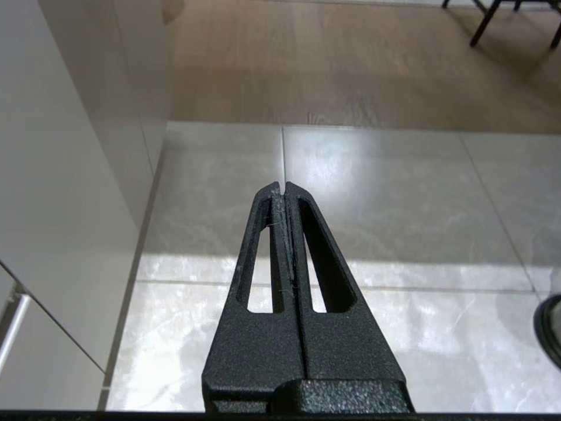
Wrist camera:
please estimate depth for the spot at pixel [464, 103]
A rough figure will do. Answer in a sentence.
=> The distance from the camera to the spot at pixel [464, 103] is 1.5 m.
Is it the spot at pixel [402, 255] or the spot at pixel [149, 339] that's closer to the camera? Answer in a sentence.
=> Comparing the spot at pixel [402, 255] and the spot at pixel [149, 339], the smaller distance from the camera belongs to the spot at pixel [149, 339].
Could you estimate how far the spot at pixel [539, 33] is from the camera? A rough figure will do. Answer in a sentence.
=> The estimated depth of the spot at pixel [539, 33] from the camera is 2.0 m.
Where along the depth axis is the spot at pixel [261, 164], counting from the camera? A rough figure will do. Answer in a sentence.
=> In camera coordinates, the spot at pixel [261, 164] has a depth of 1.2 m.
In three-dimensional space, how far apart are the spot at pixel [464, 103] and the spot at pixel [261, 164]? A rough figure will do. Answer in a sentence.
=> Measured point to point, the spot at pixel [464, 103] and the spot at pixel [261, 164] are 0.9 m apart.
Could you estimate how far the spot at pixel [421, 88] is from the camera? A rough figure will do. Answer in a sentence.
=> The range from the camera to the spot at pixel [421, 88] is 1.6 m.
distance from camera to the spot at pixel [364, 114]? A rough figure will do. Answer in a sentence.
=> The range from the camera to the spot at pixel [364, 114] is 1.4 m.
